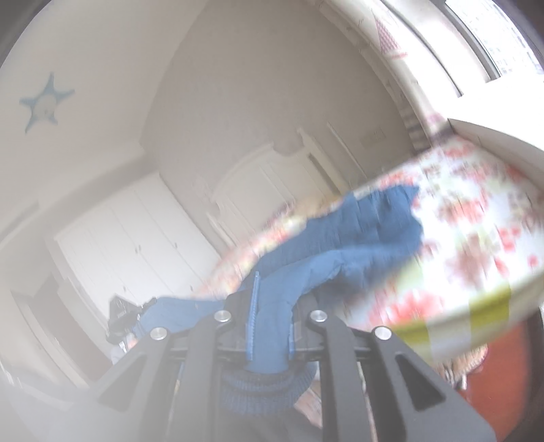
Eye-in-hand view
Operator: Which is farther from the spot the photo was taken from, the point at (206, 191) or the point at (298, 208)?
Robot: The point at (206, 191)
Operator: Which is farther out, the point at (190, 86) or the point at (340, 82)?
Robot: The point at (190, 86)
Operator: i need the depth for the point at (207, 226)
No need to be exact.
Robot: Approximately 9 ft
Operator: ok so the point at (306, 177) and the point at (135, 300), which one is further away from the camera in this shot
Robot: The point at (135, 300)
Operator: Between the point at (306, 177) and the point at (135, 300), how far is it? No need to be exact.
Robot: Approximately 8 ft
